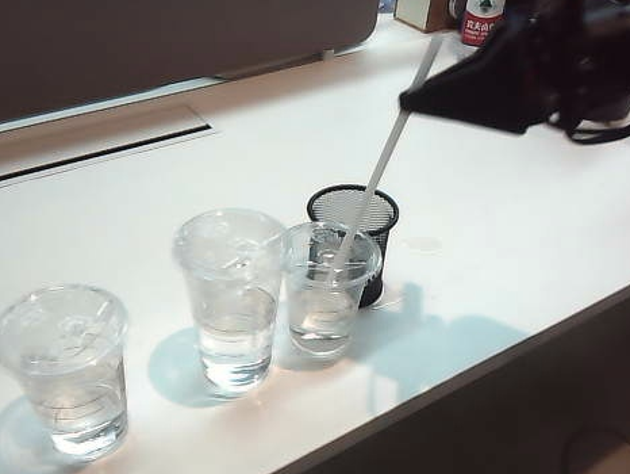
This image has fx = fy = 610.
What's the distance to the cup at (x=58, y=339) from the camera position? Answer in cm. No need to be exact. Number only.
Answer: 44
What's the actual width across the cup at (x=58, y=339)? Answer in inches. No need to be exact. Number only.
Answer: 3
